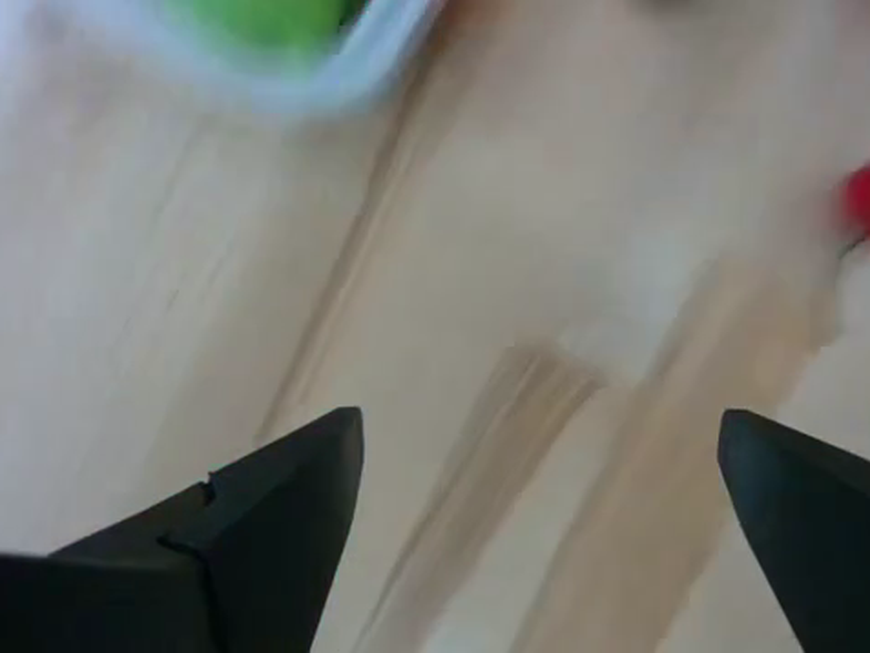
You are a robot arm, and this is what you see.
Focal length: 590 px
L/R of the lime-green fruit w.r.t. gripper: left
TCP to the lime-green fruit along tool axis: 2.5 inches
